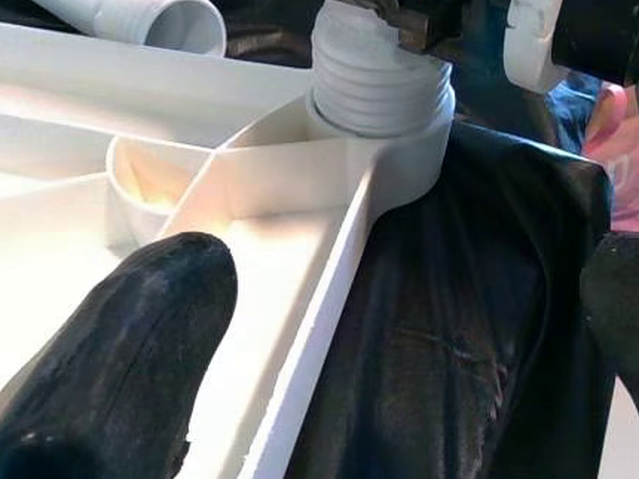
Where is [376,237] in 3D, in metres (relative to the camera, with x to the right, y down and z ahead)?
(0.019, -0.001, 0.191)

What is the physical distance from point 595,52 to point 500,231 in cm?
8.7

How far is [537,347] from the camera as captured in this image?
0.630ft

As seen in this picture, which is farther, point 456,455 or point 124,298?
point 456,455

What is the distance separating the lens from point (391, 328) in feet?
0.573

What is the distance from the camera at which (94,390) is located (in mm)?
63

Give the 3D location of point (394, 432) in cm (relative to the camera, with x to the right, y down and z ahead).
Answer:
(2.0, 5.0, 15.8)

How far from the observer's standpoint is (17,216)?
0.565ft

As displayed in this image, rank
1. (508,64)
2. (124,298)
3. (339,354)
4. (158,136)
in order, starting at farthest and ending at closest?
(158,136) → (339,354) → (508,64) → (124,298)

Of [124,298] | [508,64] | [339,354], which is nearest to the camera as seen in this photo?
[124,298]

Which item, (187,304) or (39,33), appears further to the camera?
(39,33)

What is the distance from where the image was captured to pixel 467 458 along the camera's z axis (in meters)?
0.153

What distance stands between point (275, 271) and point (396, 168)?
0.051 m

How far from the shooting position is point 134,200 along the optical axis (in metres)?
0.170

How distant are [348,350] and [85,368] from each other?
0.112 m

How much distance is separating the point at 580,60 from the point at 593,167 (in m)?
0.097

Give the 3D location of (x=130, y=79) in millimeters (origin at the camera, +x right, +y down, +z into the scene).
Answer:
(-69, -59, 220)

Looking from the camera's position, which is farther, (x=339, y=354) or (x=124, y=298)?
(x=339, y=354)

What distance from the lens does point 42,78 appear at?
22.8cm

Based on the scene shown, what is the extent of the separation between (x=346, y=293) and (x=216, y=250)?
0.083 metres

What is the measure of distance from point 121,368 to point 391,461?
0.105 metres

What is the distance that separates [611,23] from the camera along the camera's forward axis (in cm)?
10.9

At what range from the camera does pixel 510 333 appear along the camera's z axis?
17.1 cm
